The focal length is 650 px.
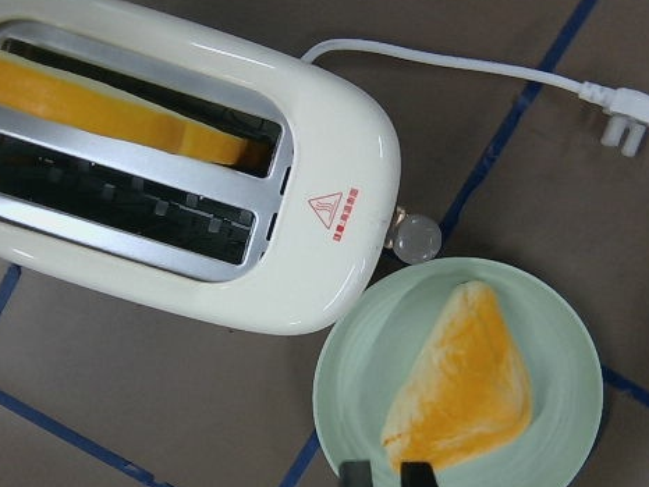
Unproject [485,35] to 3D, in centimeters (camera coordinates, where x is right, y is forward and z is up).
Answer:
(10.7, 43.4, 13.8)

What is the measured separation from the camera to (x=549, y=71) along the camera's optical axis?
43.3cm

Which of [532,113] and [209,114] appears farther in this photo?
[532,113]

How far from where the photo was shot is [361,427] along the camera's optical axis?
0.452 meters

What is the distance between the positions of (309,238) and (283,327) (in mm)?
44

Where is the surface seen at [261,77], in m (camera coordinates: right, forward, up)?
(-0.028, 0.286, 0.072)

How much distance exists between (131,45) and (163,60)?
15 millimetres

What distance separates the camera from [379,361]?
449mm

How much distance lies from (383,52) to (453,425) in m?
0.248

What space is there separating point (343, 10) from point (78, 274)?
25.2 centimetres

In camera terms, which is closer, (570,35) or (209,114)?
(209,114)

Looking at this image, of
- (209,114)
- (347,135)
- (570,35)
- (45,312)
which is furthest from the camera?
(45,312)

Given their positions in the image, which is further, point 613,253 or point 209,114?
point 613,253

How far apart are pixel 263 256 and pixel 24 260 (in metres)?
0.109

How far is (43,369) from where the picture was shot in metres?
0.465

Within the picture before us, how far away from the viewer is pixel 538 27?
0.432 metres

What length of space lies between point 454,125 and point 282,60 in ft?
0.607

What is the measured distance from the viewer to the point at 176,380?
18.22 inches

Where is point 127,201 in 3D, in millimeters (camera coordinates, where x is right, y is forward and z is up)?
(-107, 354, 23)

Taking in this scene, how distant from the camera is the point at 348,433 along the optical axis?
0.450 meters

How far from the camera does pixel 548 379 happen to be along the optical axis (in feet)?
1.457

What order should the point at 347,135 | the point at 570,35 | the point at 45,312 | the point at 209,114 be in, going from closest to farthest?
the point at 347,135 → the point at 209,114 → the point at 570,35 → the point at 45,312

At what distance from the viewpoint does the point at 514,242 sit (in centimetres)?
44.5
